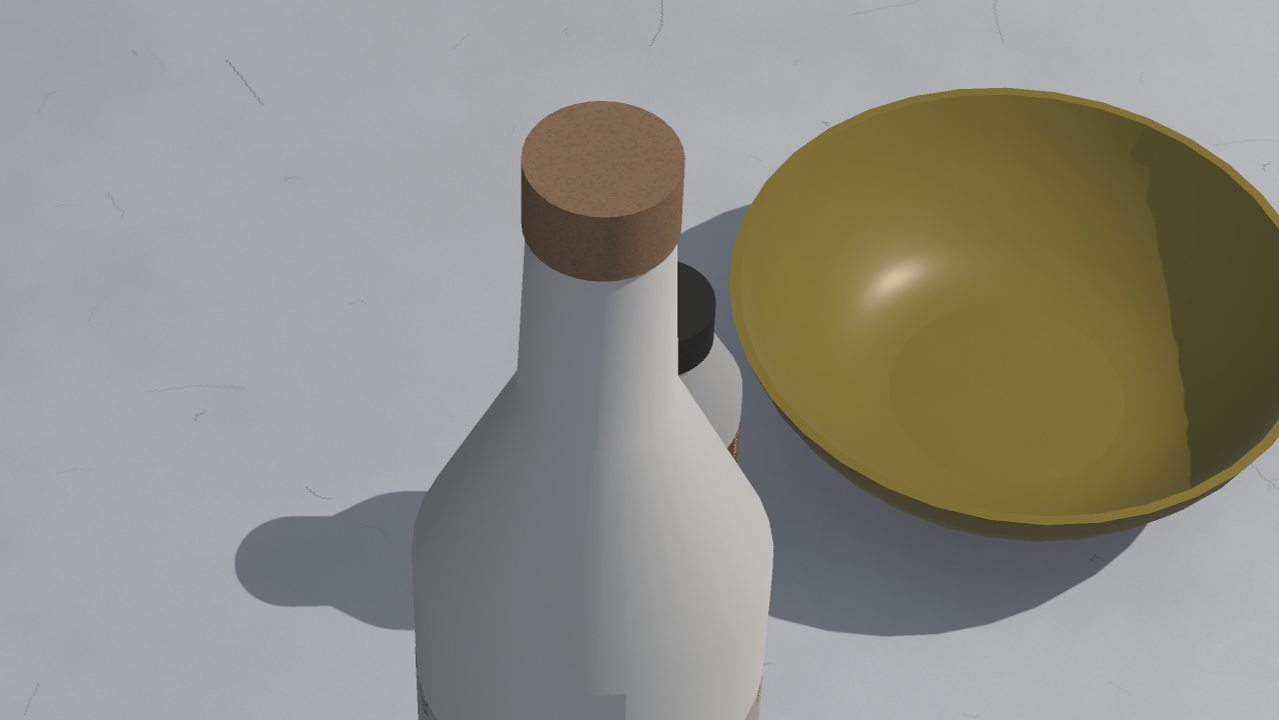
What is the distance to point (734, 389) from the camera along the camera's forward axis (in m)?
0.844

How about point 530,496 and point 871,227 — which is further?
point 871,227

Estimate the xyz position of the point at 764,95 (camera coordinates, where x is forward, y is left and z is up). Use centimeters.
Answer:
(103.0, -4.0, 8.5)

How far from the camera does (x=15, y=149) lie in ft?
3.295

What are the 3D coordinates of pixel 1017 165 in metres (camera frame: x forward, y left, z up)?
(0.972, -0.115, 0.059)

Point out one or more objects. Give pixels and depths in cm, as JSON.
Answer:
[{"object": "bowl", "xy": [1015, 311], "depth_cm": 96.5}]

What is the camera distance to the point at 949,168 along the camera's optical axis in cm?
97.1

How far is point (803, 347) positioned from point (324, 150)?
0.175m

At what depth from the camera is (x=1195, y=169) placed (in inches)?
37.46

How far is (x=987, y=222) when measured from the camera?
97.4 cm

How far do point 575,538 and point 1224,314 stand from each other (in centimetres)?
36.6

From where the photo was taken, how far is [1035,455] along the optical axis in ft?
3.044

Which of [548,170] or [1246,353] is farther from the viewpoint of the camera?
[1246,353]

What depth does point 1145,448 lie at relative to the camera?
929 millimetres

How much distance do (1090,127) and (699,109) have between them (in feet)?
0.432

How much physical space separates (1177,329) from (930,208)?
0.272 ft

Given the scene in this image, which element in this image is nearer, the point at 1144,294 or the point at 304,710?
the point at 304,710

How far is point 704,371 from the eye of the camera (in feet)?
2.727
